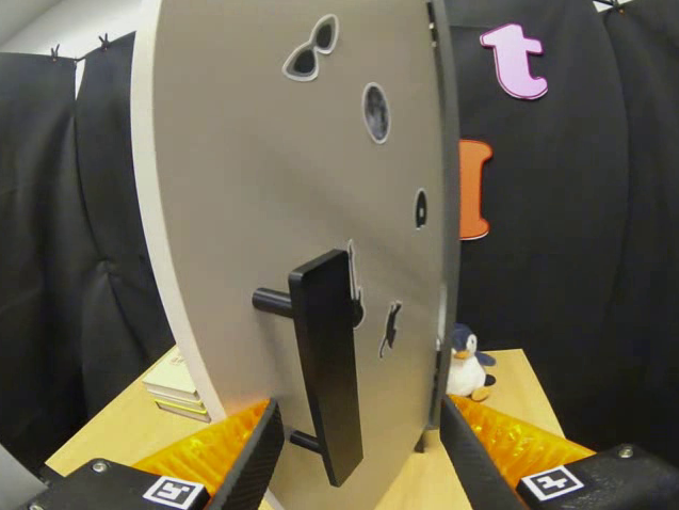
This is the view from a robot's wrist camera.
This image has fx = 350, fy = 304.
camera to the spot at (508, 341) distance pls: About 919 millimeters.
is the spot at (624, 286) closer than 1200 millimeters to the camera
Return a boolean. True
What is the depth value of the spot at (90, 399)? About 906 millimeters.
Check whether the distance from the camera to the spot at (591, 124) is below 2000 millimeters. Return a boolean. True
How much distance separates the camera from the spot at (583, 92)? About 666 millimeters.
